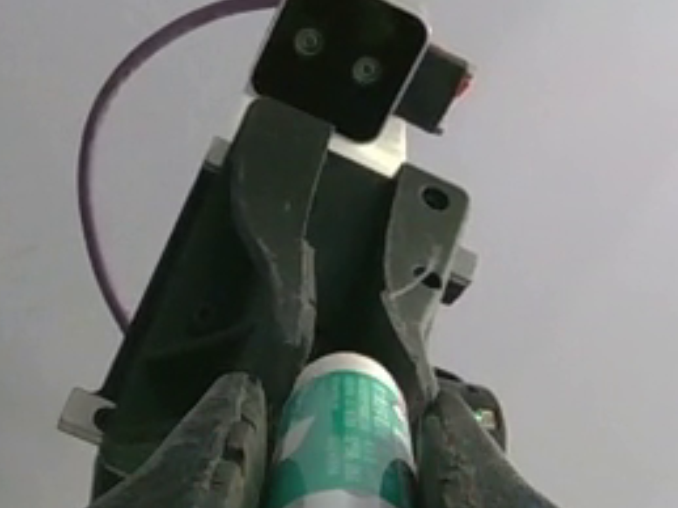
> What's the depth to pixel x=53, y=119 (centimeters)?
Looks like 77.2 cm.
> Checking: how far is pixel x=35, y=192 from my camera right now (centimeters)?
About 78.4 cm.
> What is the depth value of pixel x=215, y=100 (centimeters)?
Close to 77.9 cm.
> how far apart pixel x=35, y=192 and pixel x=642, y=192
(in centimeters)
roughly 42.0 cm
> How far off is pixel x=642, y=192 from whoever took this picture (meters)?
Close to 0.782 m.
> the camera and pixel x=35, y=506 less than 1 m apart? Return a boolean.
True
